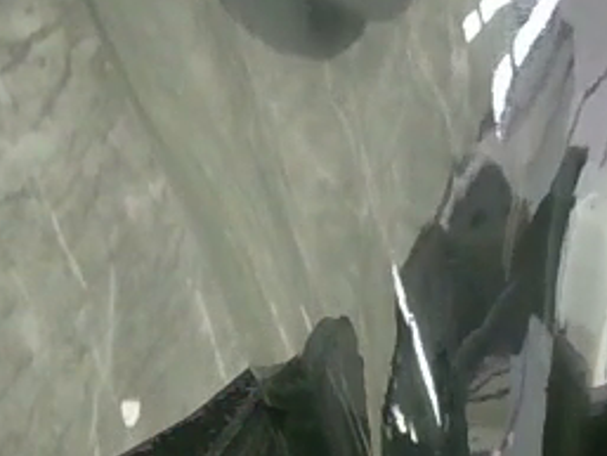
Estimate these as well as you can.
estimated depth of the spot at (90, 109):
421 mm
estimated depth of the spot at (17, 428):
376 mm
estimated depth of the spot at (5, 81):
398 mm
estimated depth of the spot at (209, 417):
113 mm
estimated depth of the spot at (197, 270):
442 mm
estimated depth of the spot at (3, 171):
391 mm
